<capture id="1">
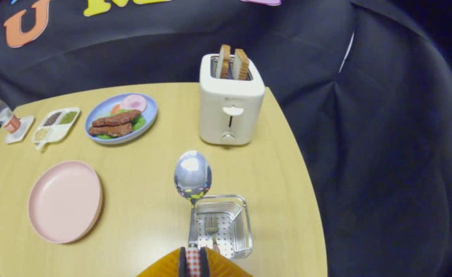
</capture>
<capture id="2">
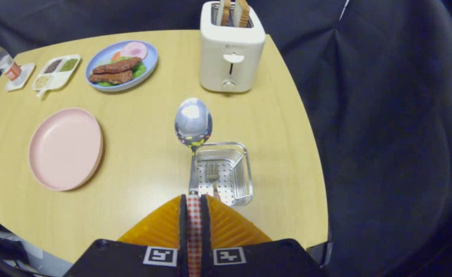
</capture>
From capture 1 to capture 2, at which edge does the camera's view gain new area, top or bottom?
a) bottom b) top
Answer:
a
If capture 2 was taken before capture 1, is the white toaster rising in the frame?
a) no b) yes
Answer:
a
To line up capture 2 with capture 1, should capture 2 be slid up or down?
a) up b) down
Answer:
b
